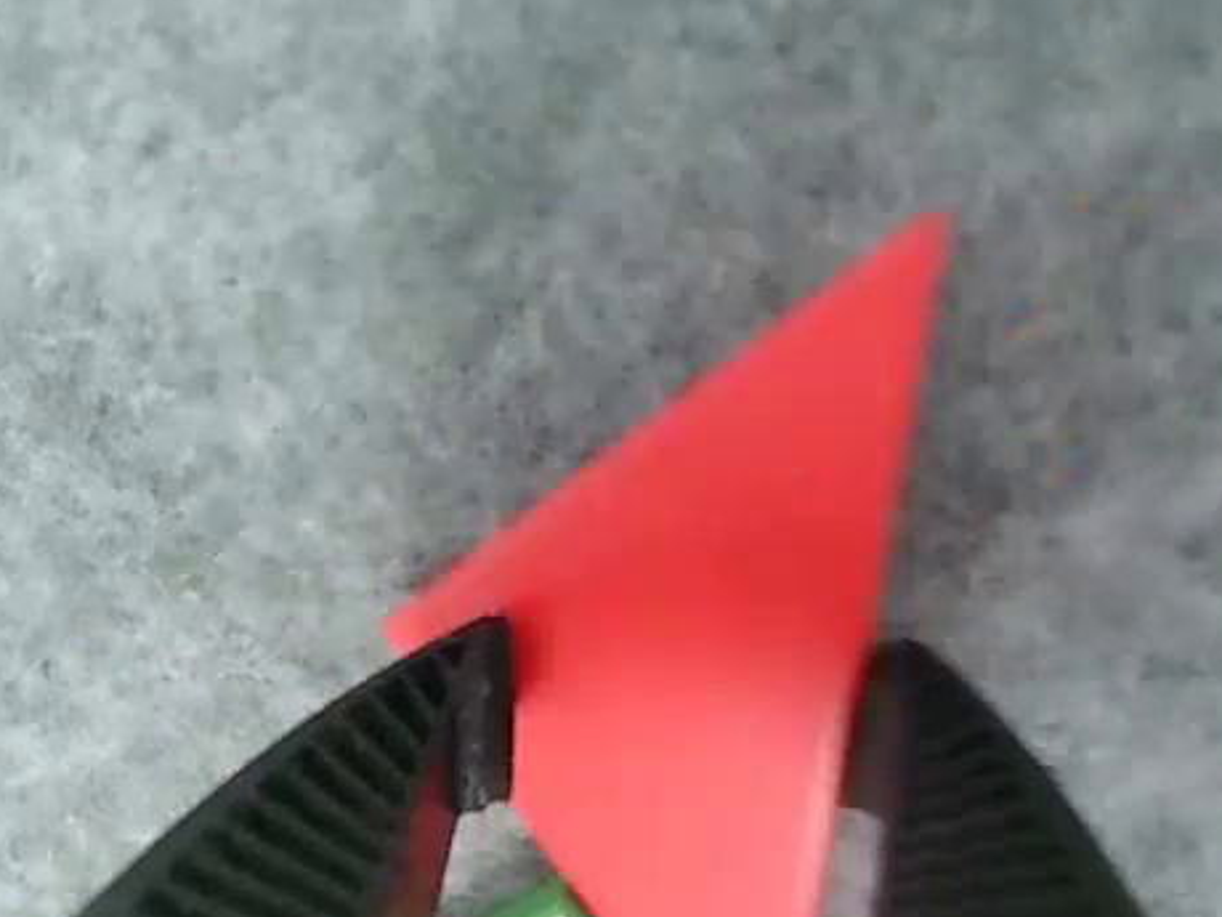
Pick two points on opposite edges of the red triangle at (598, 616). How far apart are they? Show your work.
True size ≈ 4.4 cm
Opposite edges: (434, 586), (860, 665)
Size in the image = √((860 − 434)² + (665 − 586)²) = 433 px
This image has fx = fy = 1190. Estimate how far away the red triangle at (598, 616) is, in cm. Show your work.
Distance = focal length × true size / size in the image = 1190 × 4.4 / 433 = 12.1 cm
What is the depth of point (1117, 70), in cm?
10.0
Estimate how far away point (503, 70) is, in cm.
11.1
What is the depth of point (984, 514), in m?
0.11
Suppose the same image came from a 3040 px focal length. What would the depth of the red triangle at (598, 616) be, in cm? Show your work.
Distance = focal length × true size / size in the image = 3040 × 4.4 / 433 = 30.9 cm
